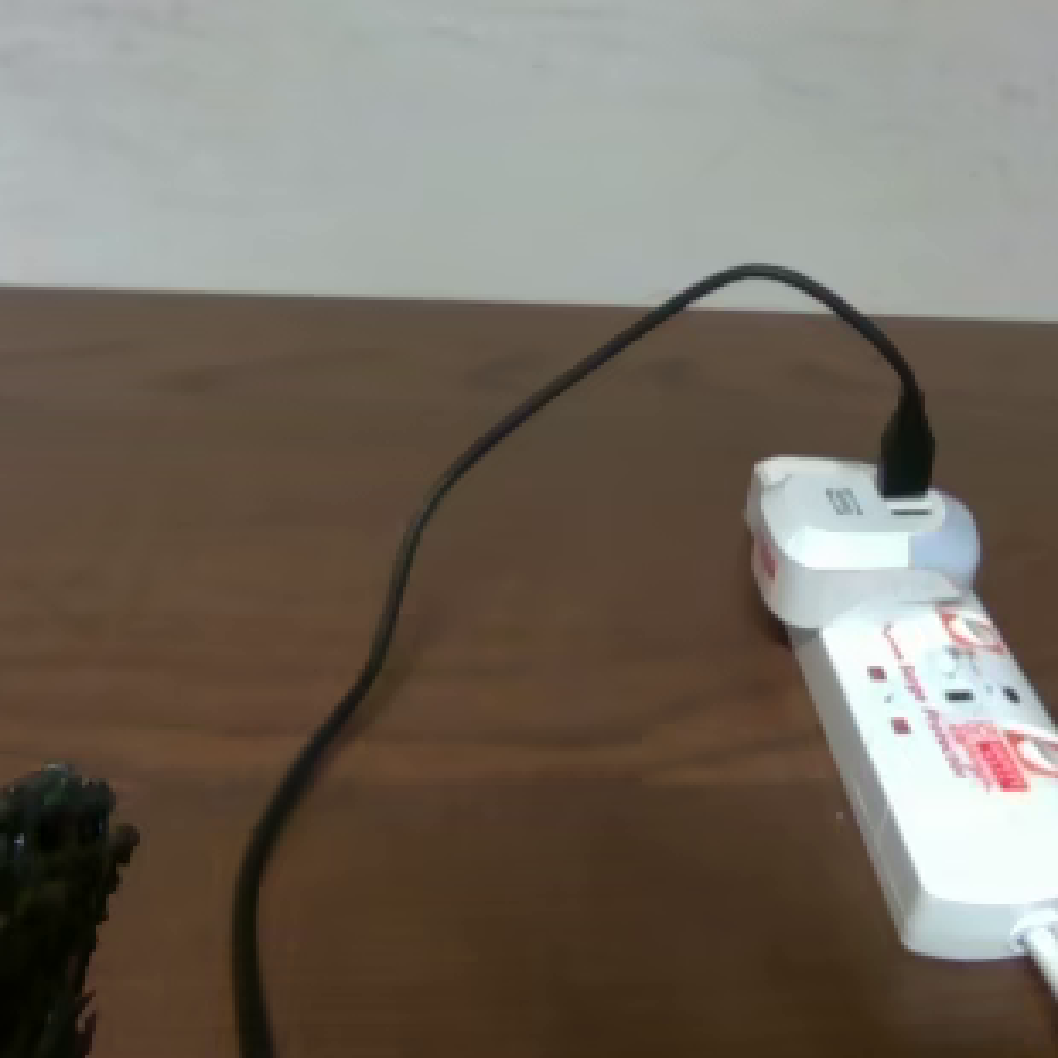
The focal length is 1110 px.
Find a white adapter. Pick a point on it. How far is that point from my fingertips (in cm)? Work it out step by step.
Where the fingertips would meet: at (629, 866), depth ≈ 9.5 cm
White adapter: at (1001, 858), depth ≈ 27.6 cm
Ahead = object depth - fingertip depth = 27.6 - 9.5 = 18.1 cm
Right of the fingertips ≈ 9.3 cm
Down from the fingertips ≈ 6.5 cm
Total distance = √(ahead² + right² + down²) = √(18.1² + 9.3² + 6.5²) = 21.4 cm
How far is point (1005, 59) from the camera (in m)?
0.588
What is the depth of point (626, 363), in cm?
57.0
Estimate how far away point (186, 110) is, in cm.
55.6
